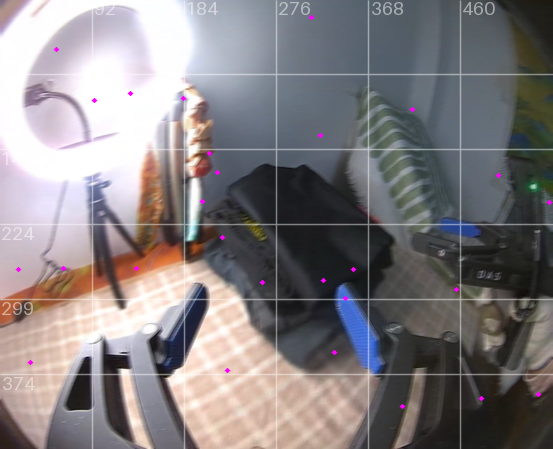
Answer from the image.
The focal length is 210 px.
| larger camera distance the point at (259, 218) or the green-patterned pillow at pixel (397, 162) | green-patterned pillow at pixel (397, 162) |
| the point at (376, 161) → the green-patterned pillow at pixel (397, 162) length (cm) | 6.6 |
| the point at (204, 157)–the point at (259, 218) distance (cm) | 12.9 |
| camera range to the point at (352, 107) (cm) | 56.9 |
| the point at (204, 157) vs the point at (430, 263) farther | point at (430, 263) |
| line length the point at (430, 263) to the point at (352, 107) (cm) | 53.1 |
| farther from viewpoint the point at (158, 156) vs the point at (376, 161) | point at (376, 161) |
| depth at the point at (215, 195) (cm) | 45.6 |
